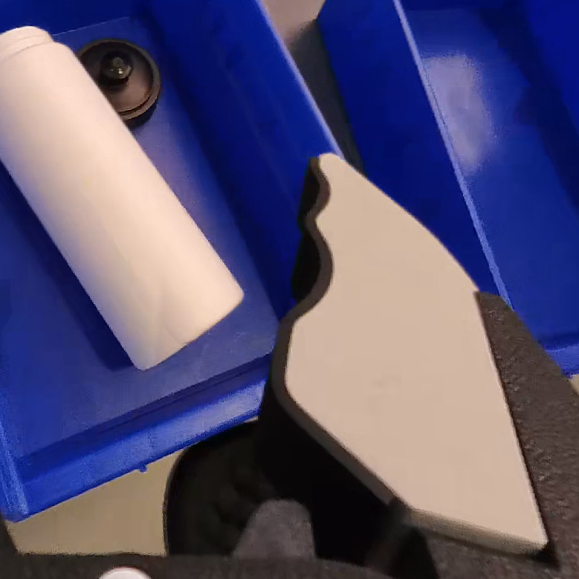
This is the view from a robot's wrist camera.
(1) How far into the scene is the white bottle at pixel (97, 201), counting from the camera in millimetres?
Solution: 300 millimeters.
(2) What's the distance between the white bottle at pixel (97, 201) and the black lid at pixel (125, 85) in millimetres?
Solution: 115 millimeters.
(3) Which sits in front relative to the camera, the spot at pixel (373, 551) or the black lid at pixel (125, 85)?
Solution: The spot at pixel (373, 551).
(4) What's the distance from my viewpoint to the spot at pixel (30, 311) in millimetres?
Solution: 340 millimeters.
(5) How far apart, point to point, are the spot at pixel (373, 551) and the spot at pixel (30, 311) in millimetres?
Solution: 312 millimeters.
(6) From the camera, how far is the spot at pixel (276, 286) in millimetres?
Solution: 404 millimeters.
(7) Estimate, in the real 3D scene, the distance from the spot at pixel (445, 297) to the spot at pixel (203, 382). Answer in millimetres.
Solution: 294 millimeters.
